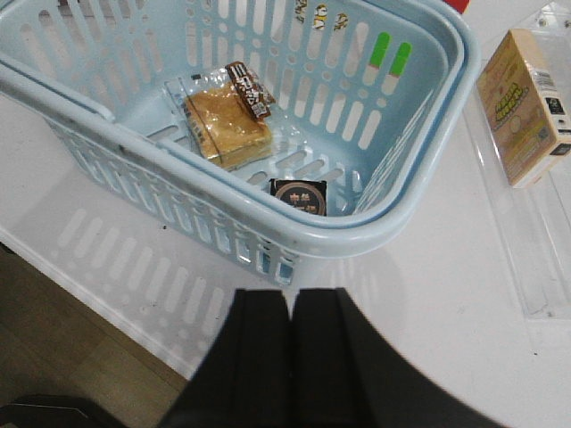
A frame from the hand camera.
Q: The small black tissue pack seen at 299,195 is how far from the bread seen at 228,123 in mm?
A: About 99 mm
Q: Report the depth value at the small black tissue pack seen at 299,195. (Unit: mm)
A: About 409 mm
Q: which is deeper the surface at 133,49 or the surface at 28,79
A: The surface at 133,49
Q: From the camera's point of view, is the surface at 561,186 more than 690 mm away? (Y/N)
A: N
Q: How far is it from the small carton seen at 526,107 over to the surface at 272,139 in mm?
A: About 261 mm
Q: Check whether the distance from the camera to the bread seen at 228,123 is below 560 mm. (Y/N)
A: Y
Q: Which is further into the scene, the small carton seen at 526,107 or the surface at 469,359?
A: The small carton seen at 526,107
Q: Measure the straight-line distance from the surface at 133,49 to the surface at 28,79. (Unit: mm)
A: About 187 mm
